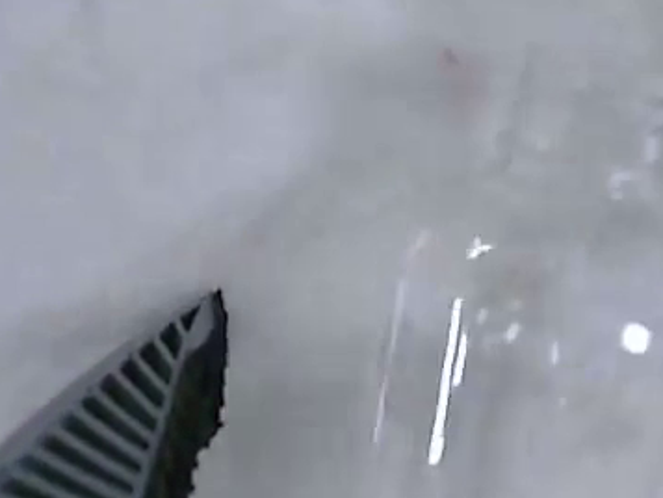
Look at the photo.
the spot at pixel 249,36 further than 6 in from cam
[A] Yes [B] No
B
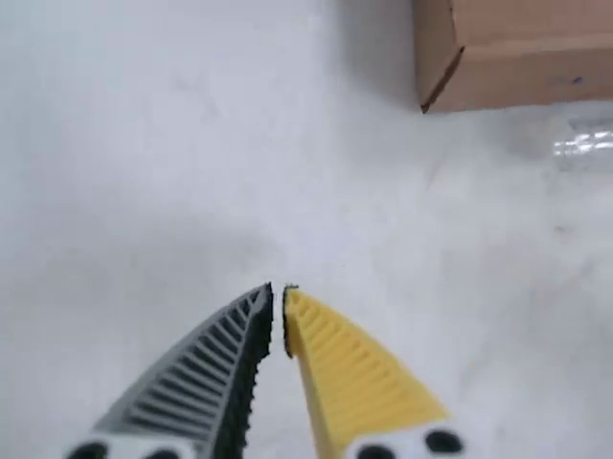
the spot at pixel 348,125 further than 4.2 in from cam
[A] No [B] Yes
B
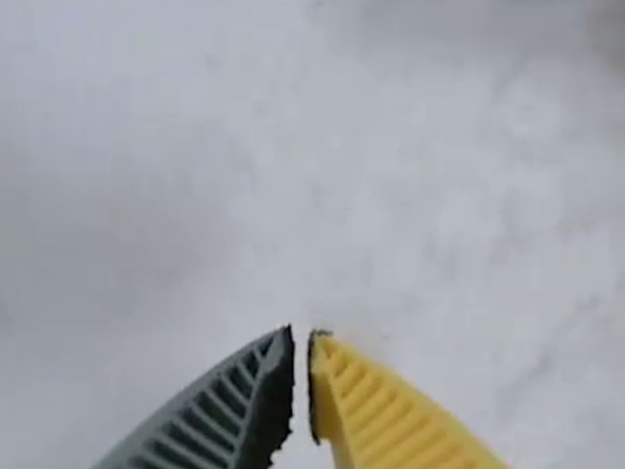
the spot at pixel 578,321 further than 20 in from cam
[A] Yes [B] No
B
